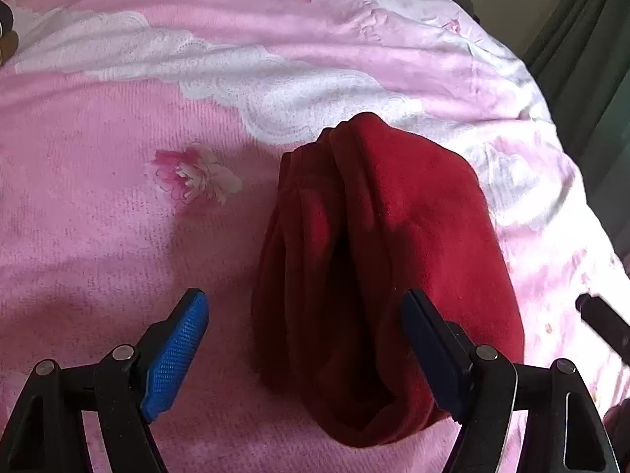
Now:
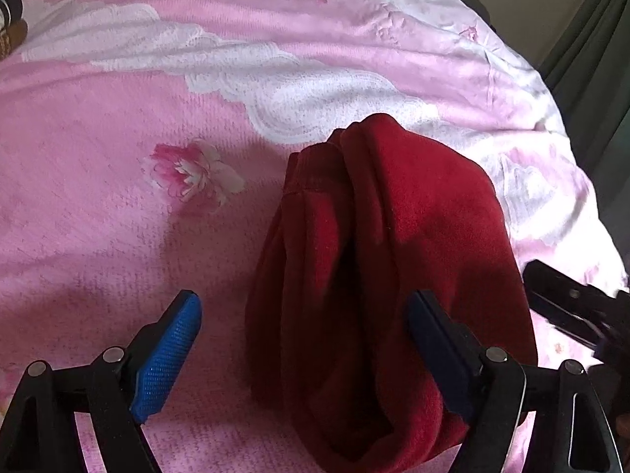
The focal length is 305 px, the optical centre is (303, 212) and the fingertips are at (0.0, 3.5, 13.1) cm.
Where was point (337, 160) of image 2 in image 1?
[327, 158]
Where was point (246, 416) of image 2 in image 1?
[257, 399]
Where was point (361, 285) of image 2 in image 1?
[352, 273]
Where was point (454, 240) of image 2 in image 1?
[440, 230]
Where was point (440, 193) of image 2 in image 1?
[426, 186]
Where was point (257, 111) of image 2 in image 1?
[249, 114]
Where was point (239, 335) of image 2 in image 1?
[245, 325]
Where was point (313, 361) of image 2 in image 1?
[314, 342]
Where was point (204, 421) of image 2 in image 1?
[219, 406]
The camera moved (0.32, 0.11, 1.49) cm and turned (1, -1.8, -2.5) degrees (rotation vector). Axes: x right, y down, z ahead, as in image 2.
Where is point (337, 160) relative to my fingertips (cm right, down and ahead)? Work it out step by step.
In image 1: (327, 158)
Lens distortion: small
Without the rotation = (327, 158) rotated by (-1, 1.8, 2.5) degrees = (339, 165)
Parallax in y = 165 − 160 = 5 px, too small to triangulate
Depth by eye ≈ 16.9 cm
Right of the camera = (x − centre x) × depth ÷ focal length = (337 − 303) × 16.9 ÷ 305 = 1.9 cm
Down from the camera = (y − centre y) × depth ÷ focal length = (160 − 212) × 16.9 ÷ 305 = -2.9 cm
Offset = (right, down, depth) − fingertips = (1.9, -2.9, 16.9) − (0.0, 3.5, 13.1) = (1.9, -6.4, 3.8) cm
Between the fingers? no
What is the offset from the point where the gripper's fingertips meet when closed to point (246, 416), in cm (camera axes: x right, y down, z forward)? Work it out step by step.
In image 1: (257, 399)
Lens distortion: too large to triangulate
Depth by eye ≈ 12.0 cm
Right of the camera ≈ -2.8 cm
Down from the camera ≈ 9.8 cm
Offset = (right, down, depth) − fingertips = (-2.8, 9.8, 12.0) − (0.0, 3.5, 13.1) = (-2.8, 6.3, -1.1) cm
Between the fingers? no
